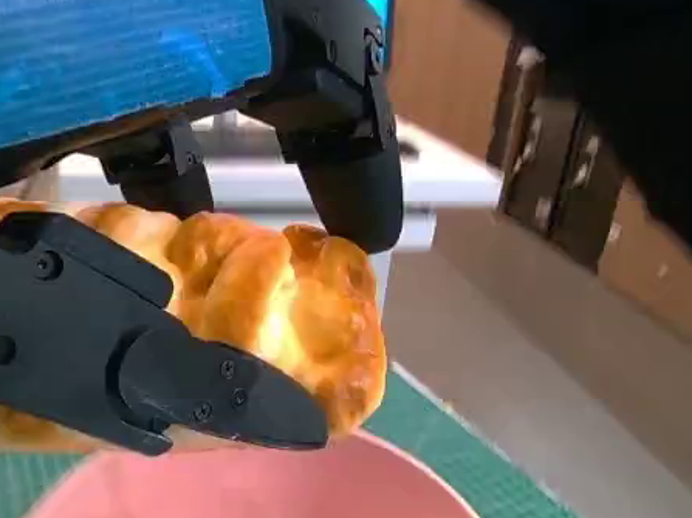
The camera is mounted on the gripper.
### Check if pixel <327, 364> is closer to camera than pixel <222, 163>. Reply YES or NO.
YES.

### Need depth of pixel <558, 175> from the camera. (Unit: cm)
319.6 cm from the camera.

### please estimate depth for pixel <336, 463>
(Unit: cm)
I'd say 31.0 cm.

### How far does pixel <558, 175> sit from pixel <327, 364> (cm)?
Roughly 327.0 cm in a straight line.

### depth from camera for pixel <225, 477>
(Unit: cm)
The depth is 30.9 cm.

### From this vantage point, how far off is pixel <609, 211> (cm)?
Roughly 286.8 cm from the viewpoint.

### Tell me the distance from the viewpoint to pixel <624, 342>. (Unit: cm)
It's 239.6 cm away.

### Between pixel <609, 211> and pixel <336, 463>, what's the distance (cm)?
Roughly 284.0 cm in a straight line.

